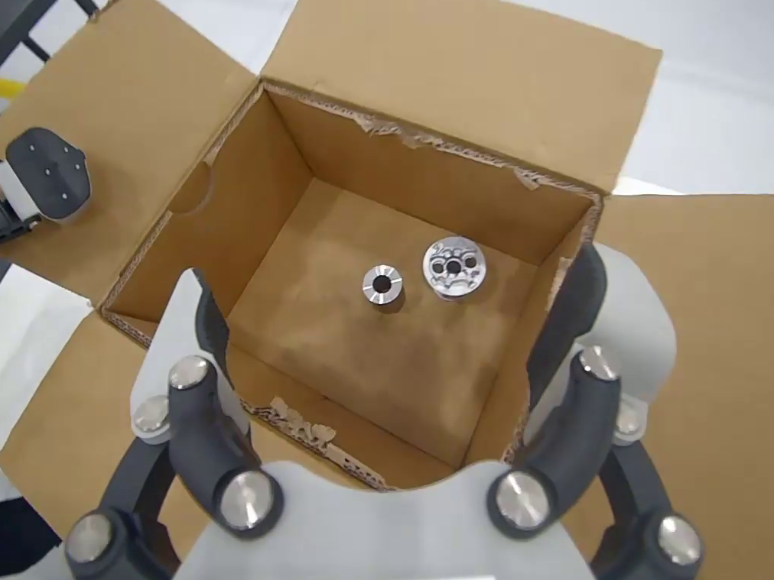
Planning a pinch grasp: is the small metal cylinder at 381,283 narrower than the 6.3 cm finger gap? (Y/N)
Y
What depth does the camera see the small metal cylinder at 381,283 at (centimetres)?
about 36.1 cm
